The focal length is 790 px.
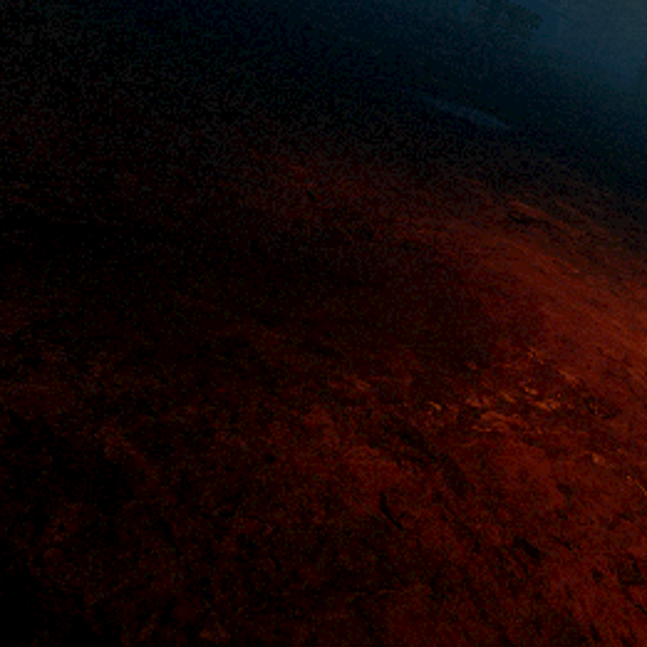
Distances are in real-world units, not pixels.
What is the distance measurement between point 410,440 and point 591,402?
2.78 ft

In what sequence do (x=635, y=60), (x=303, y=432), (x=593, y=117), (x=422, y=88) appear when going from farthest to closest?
1. (x=635, y=60)
2. (x=593, y=117)
3. (x=422, y=88)
4. (x=303, y=432)

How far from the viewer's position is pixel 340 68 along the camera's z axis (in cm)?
663

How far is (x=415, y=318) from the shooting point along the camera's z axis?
8.82 feet

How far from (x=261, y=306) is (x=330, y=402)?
0.49 metres

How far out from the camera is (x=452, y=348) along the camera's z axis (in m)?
2.56

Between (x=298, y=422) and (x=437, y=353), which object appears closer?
(x=298, y=422)

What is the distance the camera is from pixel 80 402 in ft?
5.92

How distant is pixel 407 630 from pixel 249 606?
1.01ft

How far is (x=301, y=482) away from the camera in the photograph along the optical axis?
179cm

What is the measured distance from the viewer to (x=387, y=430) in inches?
81.5

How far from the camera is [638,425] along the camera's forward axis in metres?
2.56

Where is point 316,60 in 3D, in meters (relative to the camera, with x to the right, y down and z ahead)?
(0.00, -2.06, 6.53)

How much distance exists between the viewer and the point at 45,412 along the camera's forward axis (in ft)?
5.70

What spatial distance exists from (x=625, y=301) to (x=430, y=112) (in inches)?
122

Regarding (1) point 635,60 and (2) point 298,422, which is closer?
(2) point 298,422

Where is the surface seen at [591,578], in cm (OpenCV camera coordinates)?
(64, 61, 179)

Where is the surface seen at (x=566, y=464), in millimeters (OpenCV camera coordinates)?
(708, 412, 2189)

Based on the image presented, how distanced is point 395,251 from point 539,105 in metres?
6.91

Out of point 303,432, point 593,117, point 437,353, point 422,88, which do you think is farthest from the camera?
point 593,117

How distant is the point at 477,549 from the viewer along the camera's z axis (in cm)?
177

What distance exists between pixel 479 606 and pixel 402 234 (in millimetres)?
2016

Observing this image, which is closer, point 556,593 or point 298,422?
point 556,593
